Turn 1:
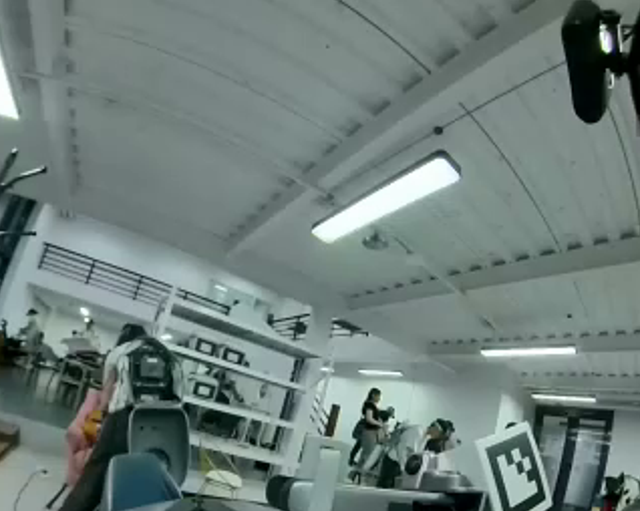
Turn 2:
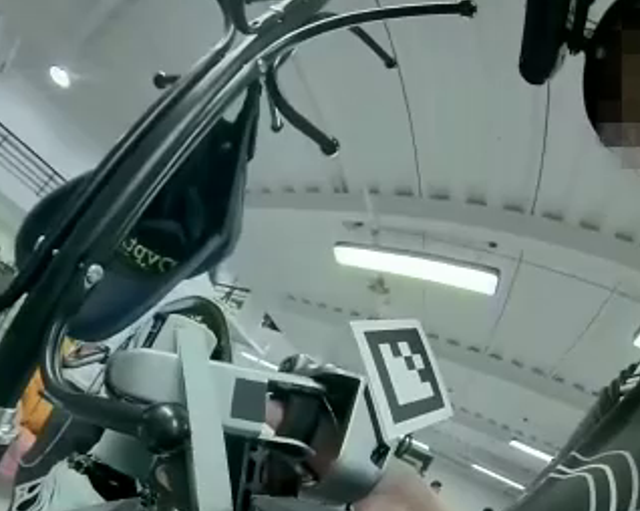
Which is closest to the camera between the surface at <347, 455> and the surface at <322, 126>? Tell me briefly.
Should be the surface at <347, 455>.
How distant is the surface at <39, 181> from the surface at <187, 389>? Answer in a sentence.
I get 8.13 m.
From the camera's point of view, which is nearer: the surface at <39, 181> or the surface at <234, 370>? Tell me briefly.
The surface at <234, 370>.
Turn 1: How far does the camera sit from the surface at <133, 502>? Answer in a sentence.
It's roughly 0.64 m from the lens.
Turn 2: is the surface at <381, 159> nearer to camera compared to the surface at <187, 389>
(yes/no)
No
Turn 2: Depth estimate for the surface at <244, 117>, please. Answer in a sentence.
The depth is 0.28 m.
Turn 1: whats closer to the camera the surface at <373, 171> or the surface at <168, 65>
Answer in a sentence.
The surface at <168, 65> is nearer.
